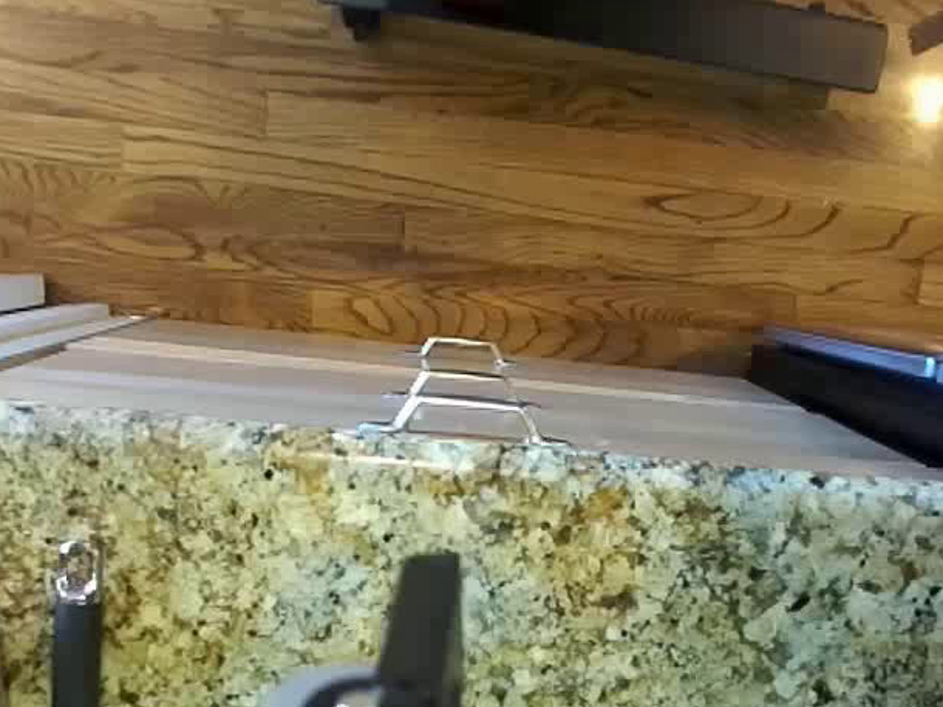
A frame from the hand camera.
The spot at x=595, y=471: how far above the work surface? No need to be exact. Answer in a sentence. It's 0 inches up.
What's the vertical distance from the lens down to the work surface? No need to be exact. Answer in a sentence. It's 23 inches up.
